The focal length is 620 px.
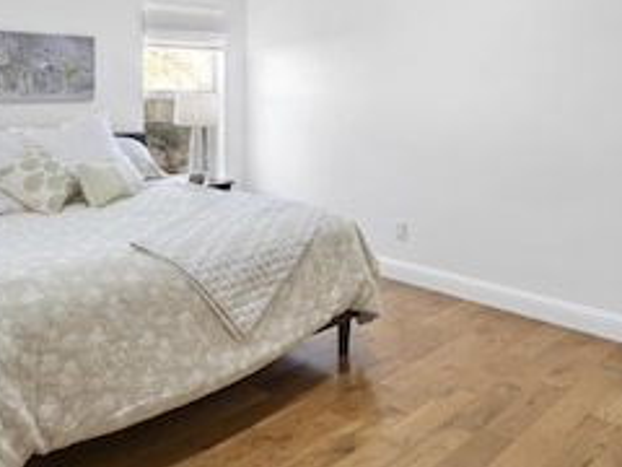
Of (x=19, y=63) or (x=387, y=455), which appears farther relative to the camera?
(x=19, y=63)

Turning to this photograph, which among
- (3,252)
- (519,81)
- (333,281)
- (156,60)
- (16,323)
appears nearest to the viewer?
(16,323)

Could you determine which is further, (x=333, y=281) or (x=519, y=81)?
(x=519, y=81)

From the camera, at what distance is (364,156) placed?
4.41 meters

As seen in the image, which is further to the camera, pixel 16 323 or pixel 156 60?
pixel 156 60

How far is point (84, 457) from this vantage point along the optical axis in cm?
236

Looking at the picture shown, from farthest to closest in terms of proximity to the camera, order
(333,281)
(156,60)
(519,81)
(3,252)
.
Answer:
1. (156,60)
2. (519,81)
3. (333,281)
4. (3,252)

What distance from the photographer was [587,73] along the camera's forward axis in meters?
3.26

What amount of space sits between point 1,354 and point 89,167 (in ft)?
5.55

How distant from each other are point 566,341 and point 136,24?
135 inches

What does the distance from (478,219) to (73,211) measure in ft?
7.72

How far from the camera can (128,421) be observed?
220cm

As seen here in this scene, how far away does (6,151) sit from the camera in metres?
3.21

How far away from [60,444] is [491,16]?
10.1 feet

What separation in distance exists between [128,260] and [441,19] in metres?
2.57

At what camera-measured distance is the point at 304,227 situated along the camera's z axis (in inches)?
111

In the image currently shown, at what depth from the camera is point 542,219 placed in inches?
142

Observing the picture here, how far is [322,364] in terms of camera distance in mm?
3121

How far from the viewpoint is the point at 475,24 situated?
3.63 meters

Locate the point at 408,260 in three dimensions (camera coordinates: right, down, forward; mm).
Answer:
(628, 119, 4295)

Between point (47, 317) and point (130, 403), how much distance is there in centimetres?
44

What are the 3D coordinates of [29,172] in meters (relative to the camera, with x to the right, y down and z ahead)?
(-1.47, -0.34, 3.11)

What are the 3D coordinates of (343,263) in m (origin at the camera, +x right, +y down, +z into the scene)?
(0.14, 0.10, 2.96)
